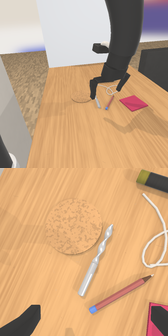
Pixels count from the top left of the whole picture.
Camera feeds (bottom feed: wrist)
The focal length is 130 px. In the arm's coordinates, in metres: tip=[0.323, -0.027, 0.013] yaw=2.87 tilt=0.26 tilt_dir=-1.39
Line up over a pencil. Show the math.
Pencil: at (119, 294)
Spot straight below the gripper: (96, 300)
Error right in the image ≈ 0.030 m
Error up in the image ≈ 0.011 m
Image right, in the arm's axes = (cos(yaw), sin(yaw)) = (cos(2.87), sin(2.87)) = (-0.963, 0.268)
Image up, in the arm's axes = (-sin(yaw), cos(yaw)) = (-0.268, -0.963)
Move = error right · image right + error up · image up = 0.030 · (-0.963, 0.268) + 0.011 · (-0.268, -0.963) = (-0.032, -0.003) m
New position = tip + move = (0.323, -0.027) + (-0.032, -0.003) = (0.291, -0.030) m
Distance to move = √((-0.032)² + (-0.003)²) = 0.032 m
Lined up before moving (within 0.02 m)? 0.032 ≥ 0.02, so no
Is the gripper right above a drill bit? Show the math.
Drill bit: at (95, 263)
Spot straight below the gripper: (96, 300)
Error right in the image ≈ -0.002 m
Error up in the image ≈ 0.052 m
Image right, in the arm's axes = (cos(yaw), sin(yaw)) = (cos(2.87), sin(2.87)) = (-0.963, 0.268)
Image up, in the arm's axes = (-sin(yaw), cos(yaw)) = (-0.268, -0.963)
Move = error right · image right + error up · image up = -0.002 · (-0.963, 0.268) + 0.052 · (-0.268, -0.963) = (-0.012, -0.051) m
New position = tip + move = (0.323, -0.027) + (-0.012, -0.051) = (0.311, -0.078) m
Distance to move = √((-0.012)² + (-0.051)²) = 0.052 m
Lined up (within 0.02 m)? 0.052 ≥ 0.02, so no
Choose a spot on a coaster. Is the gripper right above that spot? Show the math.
Coaster: at (73, 226)
Spot straight below the gripper: (96, 300)
Error right in the image ≈ -0.035 m
Error up in the image ≈ 0.111 m
Image right, in the arm's axes = (cos(yaw), sin(yaw)) = (cos(2.87), sin(2.87)) = (-0.963, 0.268)
Image up, in the arm's axes = (-sin(yaw), cos(yaw)) = (-0.268, -0.963)
Move = error right · image right + error up · image up = -0.035 · (-0.963, 0.268) + 0.111 · (-0.268, -0.963) = (0.004, -0.116) m
New position = tip + move = (0.323, -0.027) + (0.004, -0.116) = (0.327, -0.143) m
Distance to move = √(0.004² + (-0.116)²) = 0.116 m
Lined up (within 0.02 m)? 0.116 ≥ 0.02, so no
